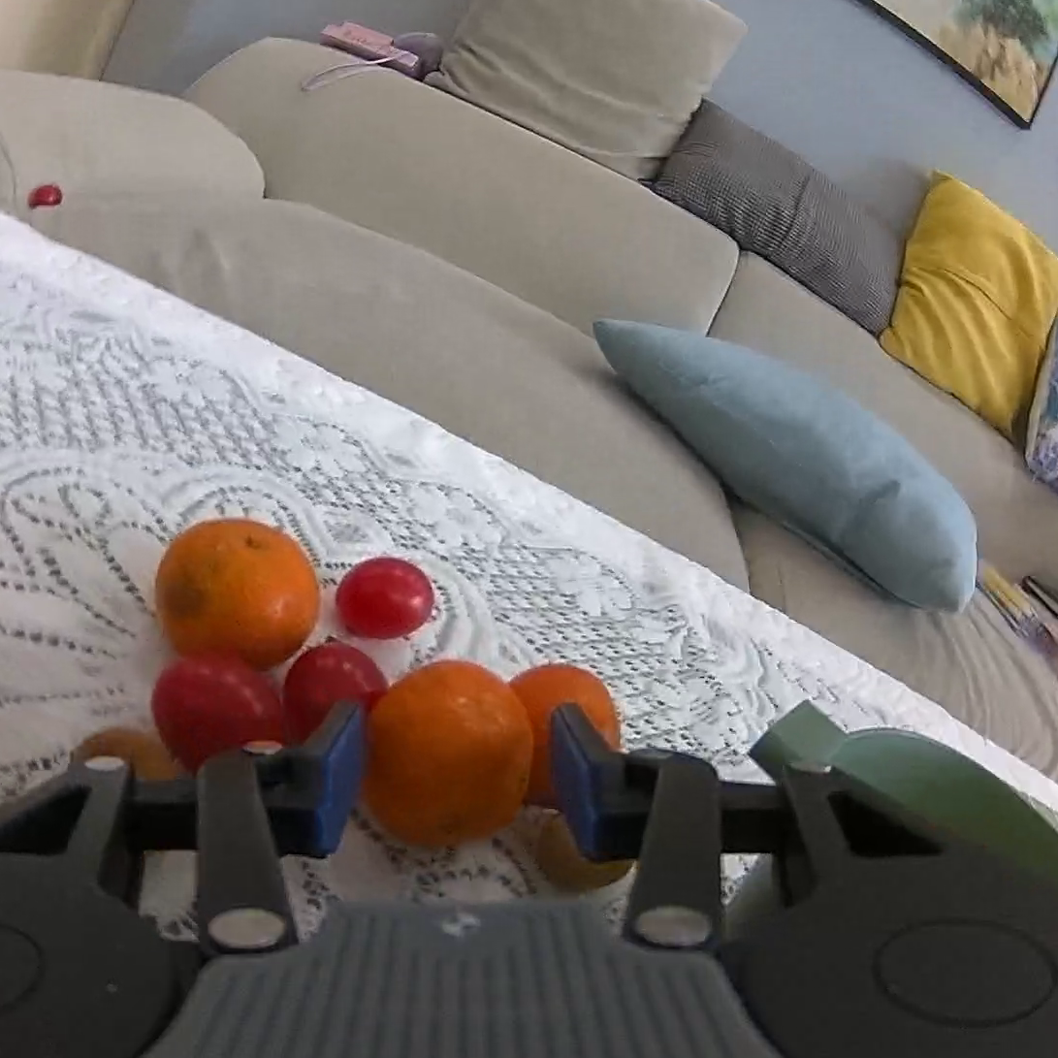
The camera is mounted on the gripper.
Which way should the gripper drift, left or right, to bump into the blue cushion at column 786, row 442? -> right
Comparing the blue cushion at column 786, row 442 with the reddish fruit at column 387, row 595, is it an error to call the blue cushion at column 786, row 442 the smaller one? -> yes
